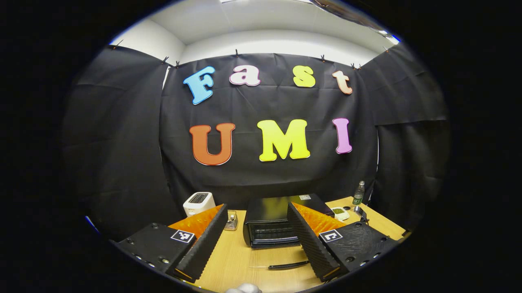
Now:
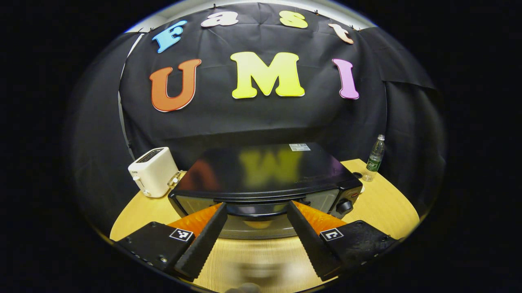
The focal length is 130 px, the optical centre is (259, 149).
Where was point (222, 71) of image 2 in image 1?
[251, 137]
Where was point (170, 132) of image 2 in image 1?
[210, 180]
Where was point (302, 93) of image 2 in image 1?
[308, 155]
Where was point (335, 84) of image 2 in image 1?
[333, 143]
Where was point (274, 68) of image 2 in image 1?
[289, 136]
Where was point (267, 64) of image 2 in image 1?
[284, 132]
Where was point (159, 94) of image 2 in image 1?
[200, 149]
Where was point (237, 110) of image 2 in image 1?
[262, 169]
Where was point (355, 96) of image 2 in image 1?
[349, 149]
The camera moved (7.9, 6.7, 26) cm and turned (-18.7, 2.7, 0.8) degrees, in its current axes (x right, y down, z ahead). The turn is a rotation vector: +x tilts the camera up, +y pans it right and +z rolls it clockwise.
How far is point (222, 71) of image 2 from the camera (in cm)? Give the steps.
In image 1: (251, 137)
Lens distortion: too large to triangulate
Depth ≈ 45.0 cm
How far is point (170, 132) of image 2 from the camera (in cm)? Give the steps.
In image 1: (210, 180)
Lens distortion: too large to triangulate
Depth ≈ 50.7 cm
